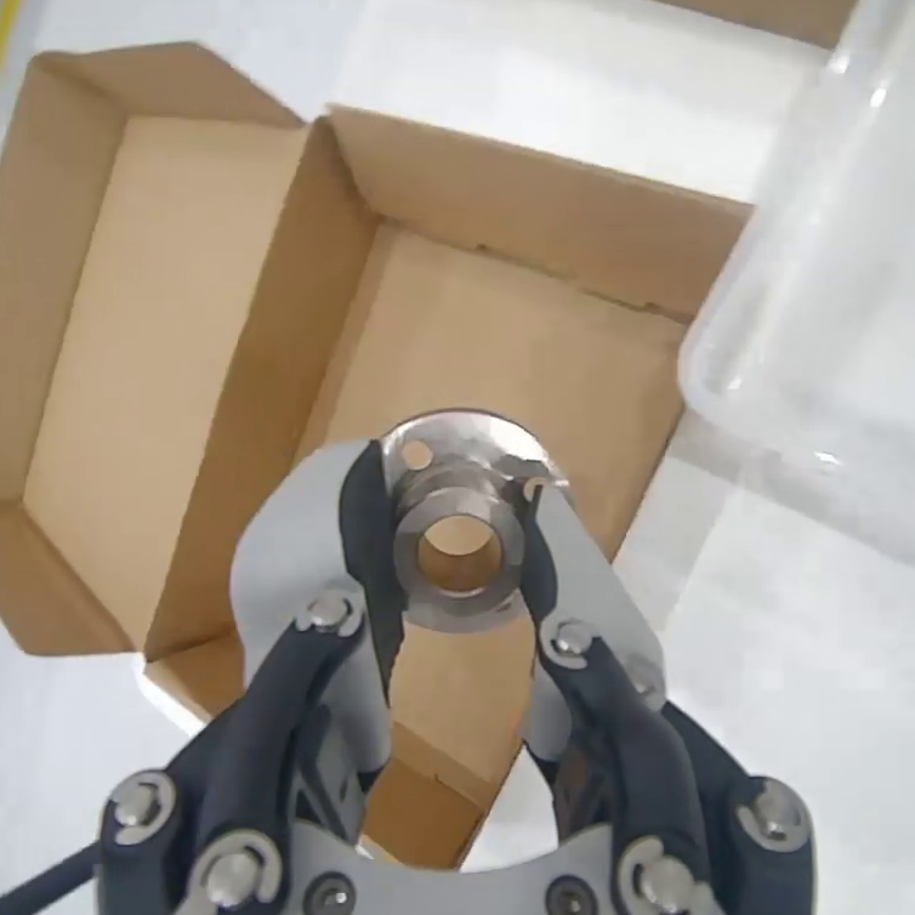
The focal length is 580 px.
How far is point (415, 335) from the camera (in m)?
0.324
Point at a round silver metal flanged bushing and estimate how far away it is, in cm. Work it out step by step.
Pixel: (461, 475)
Opposite edges: (468, 411), (492, 628)
Span in the image = √((492 − 468)² + (628 − 411)²) = 218 px
Physical span ≈ 5.2 cm
Distance = focal length × physical span / span in the image = 580 × 5.2 / 218 = 13.8 cm
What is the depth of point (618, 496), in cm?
28.5
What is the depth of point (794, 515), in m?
0.255
